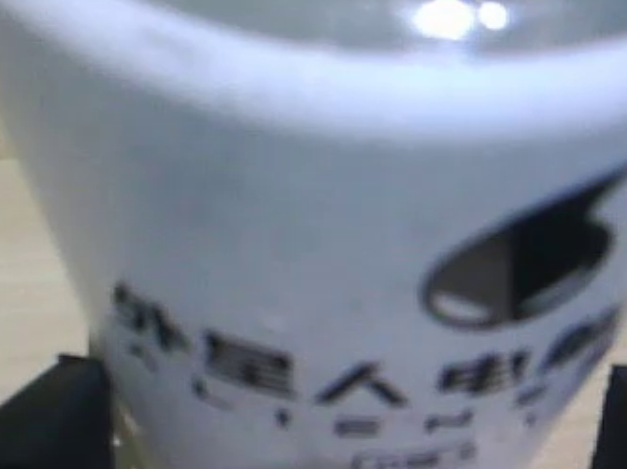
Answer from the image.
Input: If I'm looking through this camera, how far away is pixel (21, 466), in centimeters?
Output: 9.3 cm
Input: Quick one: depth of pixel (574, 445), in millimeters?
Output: 188 mm
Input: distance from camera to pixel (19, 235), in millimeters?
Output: 214 mm
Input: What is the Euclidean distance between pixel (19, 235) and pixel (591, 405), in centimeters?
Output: 13.1 cm
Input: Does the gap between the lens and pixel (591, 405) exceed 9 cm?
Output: Yes
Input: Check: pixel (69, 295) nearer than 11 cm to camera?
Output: No
